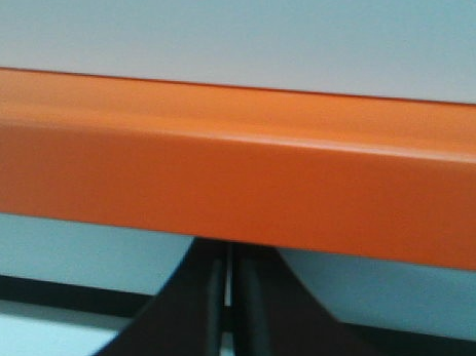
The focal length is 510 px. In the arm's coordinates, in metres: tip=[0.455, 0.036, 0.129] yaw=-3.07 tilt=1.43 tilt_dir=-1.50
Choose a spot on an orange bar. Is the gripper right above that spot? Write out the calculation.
Orange bar: pixel (230, 168)
Going straight down, the gripper lands at: (231, 256)
Offset right in the image ~ 0.001 m
Offset up in the image ~ -0.018 m (measured in the arm's xy plane; from this camera angle, the point appears above the landing spot)
Image right, in the arm's axes = (cos(yaw), sin(yaw)) = (cos(-3.07), sin(-3.07)) = (-0.997, -0.072)
Image up, in the arm's axes = (-sin(yaw), cos(yaw)) = (0.072, -0.997)
Move = offset right * image right + offset up * image up = 0.001 * (-0.997, -0.072) + (-0.018) * (0.072, -0.997) = (-0.002, 0.018) m
Target = tip + move = (0.455, 0.036) + (-0.002, 0.018) = (0.453, 0.054) m
Distance to move = sqrt((-0.002)**2 + 0.018**2) = 0.018 m
Lined up (within 0.02 m)? 0.018 < 0.02, so yes
